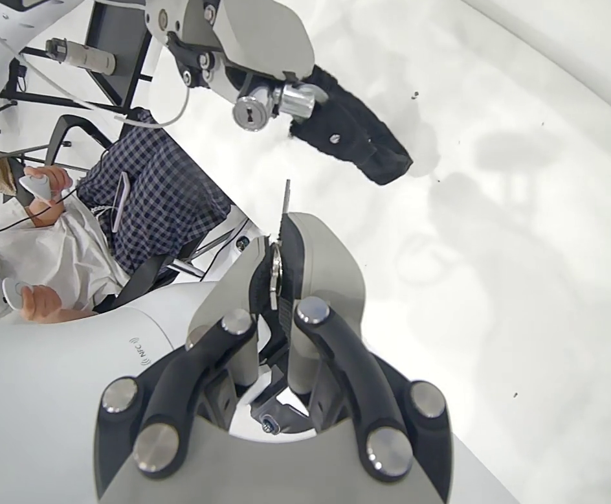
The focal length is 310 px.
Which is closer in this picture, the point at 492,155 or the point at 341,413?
the point at 341,413

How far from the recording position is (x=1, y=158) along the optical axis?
1.420 m

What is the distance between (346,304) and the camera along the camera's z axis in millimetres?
95

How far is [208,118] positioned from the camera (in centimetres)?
53.4

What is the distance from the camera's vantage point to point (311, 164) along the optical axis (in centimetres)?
45.5

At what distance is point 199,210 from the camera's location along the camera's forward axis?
764mm

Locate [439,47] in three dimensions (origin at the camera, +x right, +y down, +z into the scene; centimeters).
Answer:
(15.4, -23.5, 34.2)

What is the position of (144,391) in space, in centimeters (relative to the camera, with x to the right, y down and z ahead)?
(-3.8, 3.3, 7.1)

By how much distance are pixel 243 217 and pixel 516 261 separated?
26.53 inches

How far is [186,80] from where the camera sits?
19.4 cm

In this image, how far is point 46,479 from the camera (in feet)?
0.805

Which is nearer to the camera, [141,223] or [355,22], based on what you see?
[355,22]

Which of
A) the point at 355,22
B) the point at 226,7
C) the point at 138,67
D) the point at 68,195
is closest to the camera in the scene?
the point at 226,7

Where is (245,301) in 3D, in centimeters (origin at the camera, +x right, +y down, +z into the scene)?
(-1.9, 1.5, 9.5)

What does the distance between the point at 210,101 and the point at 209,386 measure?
0.561 m

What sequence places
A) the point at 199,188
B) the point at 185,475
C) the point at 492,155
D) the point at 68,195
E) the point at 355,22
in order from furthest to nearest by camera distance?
the point at 68,195 > the point at 199,188 > the point at 355,22 > the point at 492,155 > the point at 185,475

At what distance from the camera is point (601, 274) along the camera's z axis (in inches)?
12.54

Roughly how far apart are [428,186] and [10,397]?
48.5 centimetres

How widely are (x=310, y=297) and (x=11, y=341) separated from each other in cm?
36.7

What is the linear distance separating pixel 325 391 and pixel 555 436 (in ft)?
1.484

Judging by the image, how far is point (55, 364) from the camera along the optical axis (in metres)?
0.298

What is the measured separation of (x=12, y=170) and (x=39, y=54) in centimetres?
91.3

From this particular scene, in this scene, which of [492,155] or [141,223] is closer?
[492,155]
